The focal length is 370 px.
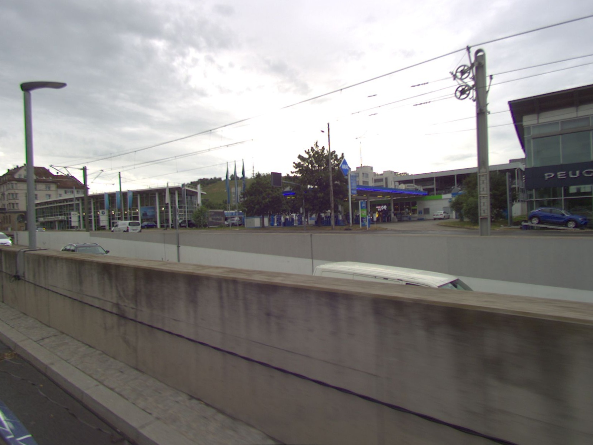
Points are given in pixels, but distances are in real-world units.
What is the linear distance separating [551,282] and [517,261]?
32.9 inches

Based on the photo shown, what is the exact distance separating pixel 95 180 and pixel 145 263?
22.4 m

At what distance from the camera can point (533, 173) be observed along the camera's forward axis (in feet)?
118

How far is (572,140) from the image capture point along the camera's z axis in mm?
37645

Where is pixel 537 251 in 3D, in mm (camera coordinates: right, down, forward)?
(5995, 698, 9394)

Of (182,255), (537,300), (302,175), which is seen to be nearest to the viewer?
(537,300)

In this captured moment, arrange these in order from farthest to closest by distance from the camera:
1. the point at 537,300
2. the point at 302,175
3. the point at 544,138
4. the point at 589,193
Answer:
the point at 302,175 → the point at 544,138 → the point at 589,193 → the point at 537,300

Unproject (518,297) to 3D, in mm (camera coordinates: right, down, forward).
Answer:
(5696, 1864, 9668)

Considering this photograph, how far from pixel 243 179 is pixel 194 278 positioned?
36671 millimetres

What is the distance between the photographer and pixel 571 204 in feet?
113

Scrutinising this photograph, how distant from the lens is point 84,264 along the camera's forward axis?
18.9 metres

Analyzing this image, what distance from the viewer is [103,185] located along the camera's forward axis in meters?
40.0

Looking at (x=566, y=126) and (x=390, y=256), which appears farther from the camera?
(x=566, y=126)

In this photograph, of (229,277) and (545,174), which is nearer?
(229,277)

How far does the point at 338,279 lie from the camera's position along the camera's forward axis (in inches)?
341

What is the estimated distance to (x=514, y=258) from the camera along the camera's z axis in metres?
9.69

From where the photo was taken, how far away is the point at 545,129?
35.7 m

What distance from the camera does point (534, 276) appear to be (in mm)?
9421

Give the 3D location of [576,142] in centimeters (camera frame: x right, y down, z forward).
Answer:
(2823, -779, 3809)

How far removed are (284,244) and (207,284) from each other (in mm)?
4614

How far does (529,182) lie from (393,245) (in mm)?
31419

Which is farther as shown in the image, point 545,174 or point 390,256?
point 545,174

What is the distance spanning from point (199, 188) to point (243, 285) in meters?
55.9
